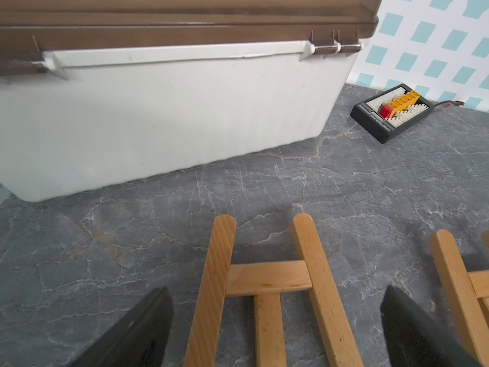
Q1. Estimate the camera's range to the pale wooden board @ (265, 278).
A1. Roughly 0.179 m.

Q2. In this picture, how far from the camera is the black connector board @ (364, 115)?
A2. It's roughly 0.353 m from the lens.

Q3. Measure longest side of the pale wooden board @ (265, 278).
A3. About 0.061 m.

